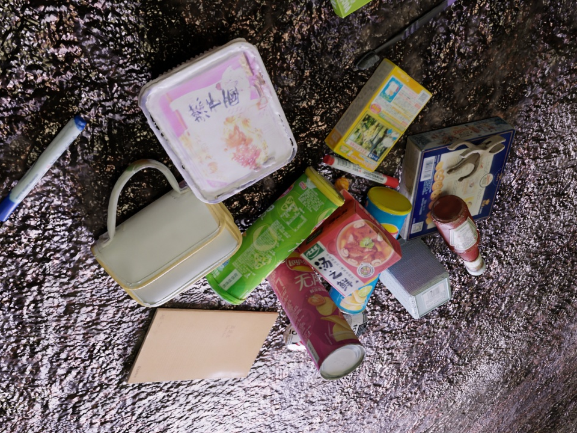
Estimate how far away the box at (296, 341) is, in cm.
97.9
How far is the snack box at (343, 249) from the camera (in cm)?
81.3
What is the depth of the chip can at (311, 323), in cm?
79.1
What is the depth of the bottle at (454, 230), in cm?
92.3
